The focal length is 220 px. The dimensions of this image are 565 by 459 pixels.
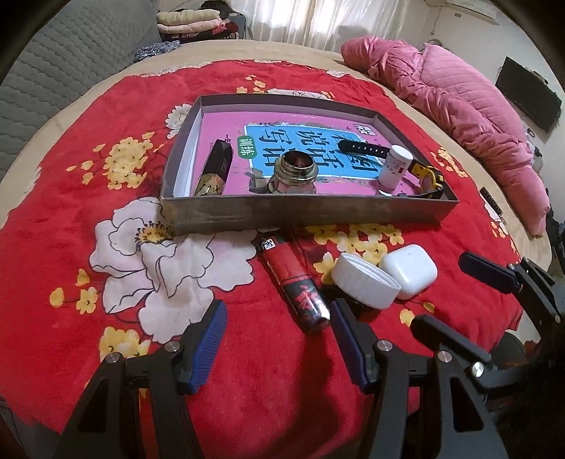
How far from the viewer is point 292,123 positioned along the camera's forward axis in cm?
27.2

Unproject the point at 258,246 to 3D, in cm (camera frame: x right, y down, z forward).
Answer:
(-1.7, 0.0, 16.7)

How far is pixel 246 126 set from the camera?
0.822ft

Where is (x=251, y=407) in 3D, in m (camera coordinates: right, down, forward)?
(-0.016, 0.092, 0.099)

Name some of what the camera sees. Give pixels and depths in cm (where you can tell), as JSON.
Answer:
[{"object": "pink quilt", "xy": [459, 96]}, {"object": "red lighter", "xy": [295, 282], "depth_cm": 14.6}, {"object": "white bottle", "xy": [396, 165], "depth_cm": 19.3}, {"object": "watch", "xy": [368, 148], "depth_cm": 23.5}, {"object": "white lid", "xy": [363, 279], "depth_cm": 13.0}, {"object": "grey box", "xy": [307, 211], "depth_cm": 16.4}]

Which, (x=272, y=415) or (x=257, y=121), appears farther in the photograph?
(x=257, y=121)

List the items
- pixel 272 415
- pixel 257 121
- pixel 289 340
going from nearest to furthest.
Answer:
pixel 272 415 < pixel 289 340 < pixel 257 121

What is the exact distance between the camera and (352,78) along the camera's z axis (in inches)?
18.61

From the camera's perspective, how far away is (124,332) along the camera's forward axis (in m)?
0.106

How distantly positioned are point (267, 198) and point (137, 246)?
0.101m

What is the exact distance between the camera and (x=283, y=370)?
4.56 inches

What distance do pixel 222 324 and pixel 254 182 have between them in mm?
130

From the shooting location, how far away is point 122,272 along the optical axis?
0.123 metres

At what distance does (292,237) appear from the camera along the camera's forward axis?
17.5cm

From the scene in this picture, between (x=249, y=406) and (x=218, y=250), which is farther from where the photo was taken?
(x=218, y=250)

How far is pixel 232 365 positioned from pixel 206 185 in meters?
0.124

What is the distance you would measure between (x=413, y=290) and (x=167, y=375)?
17.4 cm

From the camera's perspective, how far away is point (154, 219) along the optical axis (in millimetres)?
147
